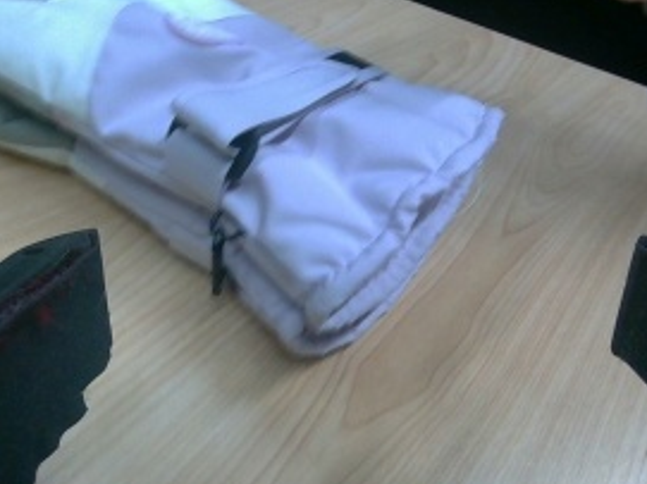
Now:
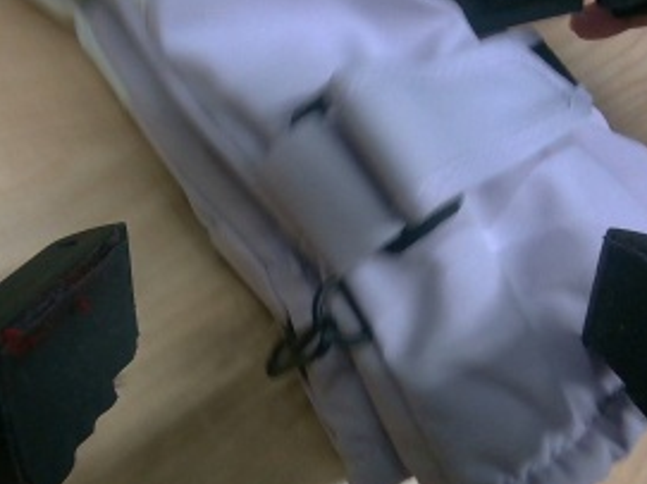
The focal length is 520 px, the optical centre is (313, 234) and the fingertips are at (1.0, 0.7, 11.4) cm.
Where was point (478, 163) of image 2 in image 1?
[265, 114]
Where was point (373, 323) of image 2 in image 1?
[242, 224]
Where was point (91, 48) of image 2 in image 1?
[81, 171]
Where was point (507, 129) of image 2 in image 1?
[293, 96]
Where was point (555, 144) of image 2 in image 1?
[335, 95]
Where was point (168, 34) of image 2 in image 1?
[103, 129]
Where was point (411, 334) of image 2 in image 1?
[259, 217]
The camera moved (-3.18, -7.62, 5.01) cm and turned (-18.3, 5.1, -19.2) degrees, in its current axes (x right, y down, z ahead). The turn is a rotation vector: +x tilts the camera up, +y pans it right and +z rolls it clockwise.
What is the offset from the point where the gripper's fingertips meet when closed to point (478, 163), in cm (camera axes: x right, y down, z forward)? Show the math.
Match in image 1: (265, 114)
Lens distortion: small
Without the rotation = (265, 114) rotated by (18.3, -5.1, 19.2) degrees = (288, -101)
Disparity in y = -101 - 163 = -264 px
Pixels from centre = -101 - 234 = -335 px
Depth = (focal length * move down - pixels from centre * move ahead) / disparity = (520 * (-7.62) - (-335) * 5.01) / (-264) = (-3962.4 - (-1678.35)) / (-264) = -2284.05 / (-264) = 8.7 cm
Right of the camera = (x - centre x) * depth / focal length = (478 - 313) * 8.7 / 520 = 2.8 cm
Down from the camera = (y - centre y) * depth / focal length = (163 - 234) * 8.7 / 520 = -1.2 cm
Offset = (right, down, depth) - fingertips = (2.8, -1.2, 8.7) - (1.0, 0.7, 11.4) = (1.8, -1.9, -2.7) cm
Between the fingers? no
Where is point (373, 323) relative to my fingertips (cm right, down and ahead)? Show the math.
Match in image 1: (242, 224)
Lens distortion: small
Without the rotation = (242, 224) rotated by (18.3, -5.1, 19.2) degrees = (225, 19)
Disparity in y = 19 - 323 = -304 px
Pixels from centre = 19 - 234 = -215 px
Depth = (focal length * move down - pixels from centre * move ahead) / disparity = (520 * (-7.62) - (-215) * 5.01) / (-304) = (-3962.4 - (-1077.15)) / (-304) = -2885.25 / (-304) = 9.5 cm
Right of the camera = (x - centre x) * depth / focal length = (373 - 313) * 9.5 / 520 = 1.1 cm
Down from the camera = (y - centre y) * depth / focal length = (323 - 234) * 9.5 / 520 = 1.6 cm
Offset = (right, down, depth) - fingertips = (1.1, 1.6, 9.5) - (1.0, 0.7, 11.4) = (0.1, 0.9, -1.9) cm
Between the fingers? yes
